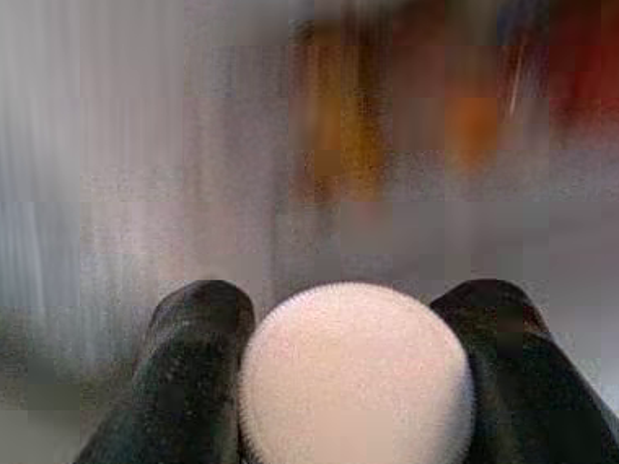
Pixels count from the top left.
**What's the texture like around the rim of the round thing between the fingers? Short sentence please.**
The rim has fine ridges all the way around it.

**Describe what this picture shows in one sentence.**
Two black gripper fingers hold something with a round, pale, ridged top, in front of a motion-blurred grey background with orange, yellow and red patches.

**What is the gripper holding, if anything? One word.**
Cap

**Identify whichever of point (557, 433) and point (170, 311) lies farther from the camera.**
Point (170, 311).

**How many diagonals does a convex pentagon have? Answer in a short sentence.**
A convex pentagon has five diagonals.

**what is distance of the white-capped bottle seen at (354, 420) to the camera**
About 0.074 m.

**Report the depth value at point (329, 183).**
About 0.482 m.

